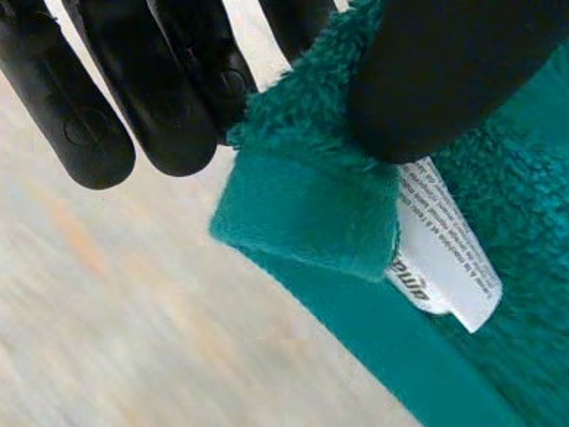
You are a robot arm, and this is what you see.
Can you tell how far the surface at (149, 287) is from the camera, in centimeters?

About 49.0 cm.

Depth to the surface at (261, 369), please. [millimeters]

Depth: 491 mm.

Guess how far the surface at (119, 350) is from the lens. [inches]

19.0 in or so.

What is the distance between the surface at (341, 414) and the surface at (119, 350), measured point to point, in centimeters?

Around 19.4 cm, point to point.

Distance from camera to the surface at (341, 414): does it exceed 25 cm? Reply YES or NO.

YES

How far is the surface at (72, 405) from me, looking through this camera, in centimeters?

Close to 47.1 cm.

